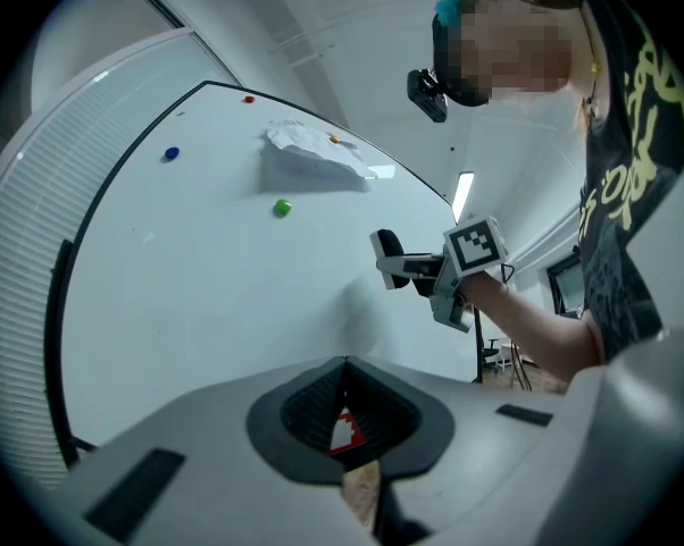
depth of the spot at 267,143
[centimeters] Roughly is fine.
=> 29 cm.
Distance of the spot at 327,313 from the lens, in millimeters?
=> 264 mm.
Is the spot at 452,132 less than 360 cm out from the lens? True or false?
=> True.
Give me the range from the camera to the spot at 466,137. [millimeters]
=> 1526 mm.
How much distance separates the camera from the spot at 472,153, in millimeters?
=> 1694 mm.
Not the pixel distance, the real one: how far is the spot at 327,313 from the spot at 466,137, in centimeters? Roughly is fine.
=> 267 cm.
